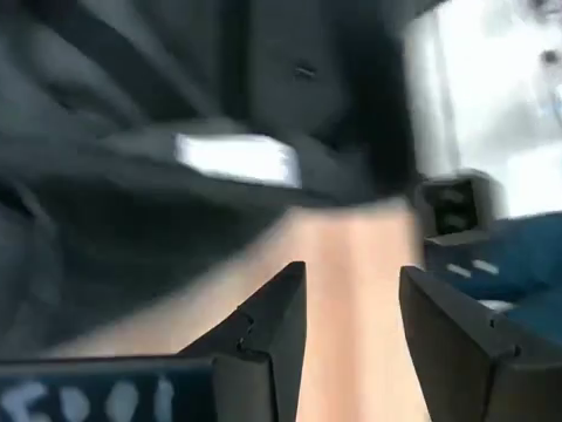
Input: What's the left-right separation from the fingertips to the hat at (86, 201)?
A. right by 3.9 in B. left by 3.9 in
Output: B
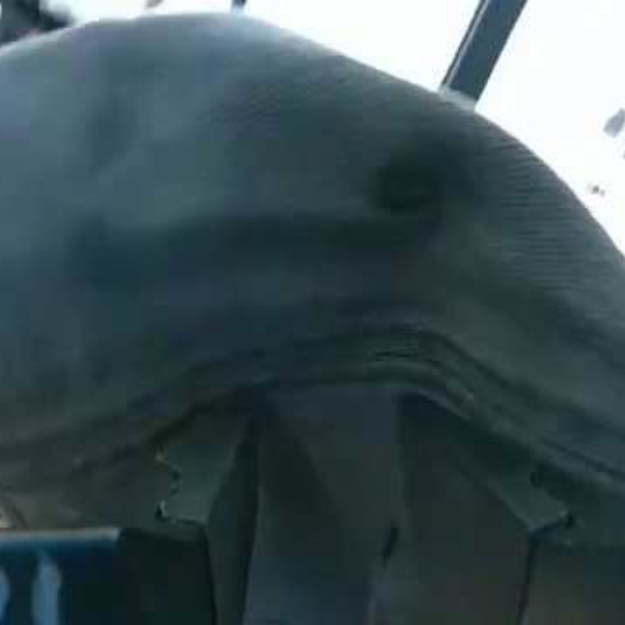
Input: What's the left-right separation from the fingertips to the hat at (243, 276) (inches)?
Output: Left by 0.7 in.
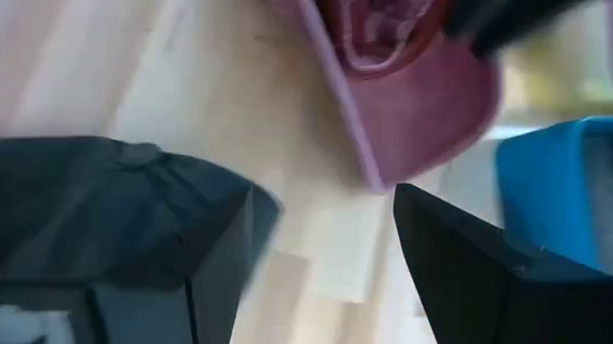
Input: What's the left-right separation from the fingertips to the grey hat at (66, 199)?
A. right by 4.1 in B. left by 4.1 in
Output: B
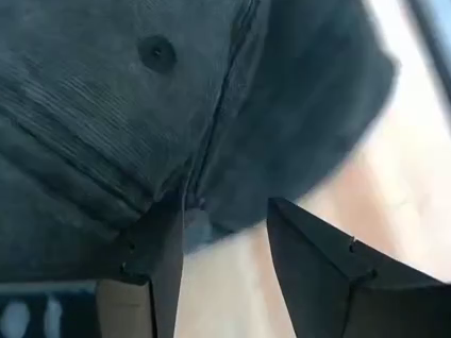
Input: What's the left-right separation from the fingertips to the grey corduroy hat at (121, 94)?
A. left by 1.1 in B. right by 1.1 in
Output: A
